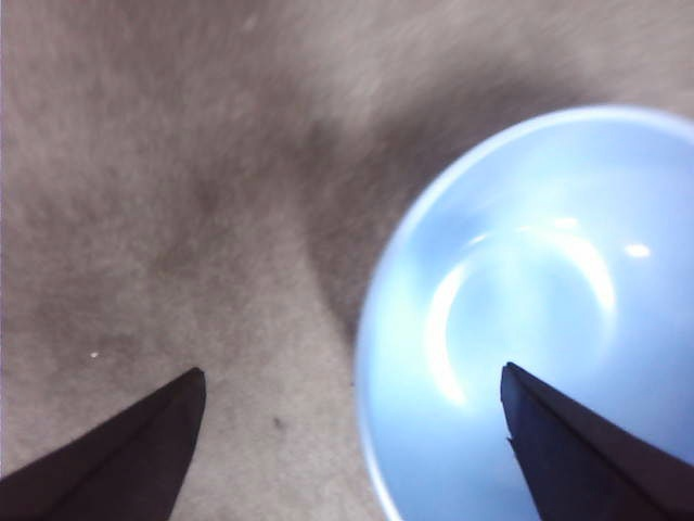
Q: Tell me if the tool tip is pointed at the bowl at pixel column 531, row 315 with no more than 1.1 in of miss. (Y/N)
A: N
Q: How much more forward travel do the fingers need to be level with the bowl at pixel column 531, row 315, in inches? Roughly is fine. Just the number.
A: 2
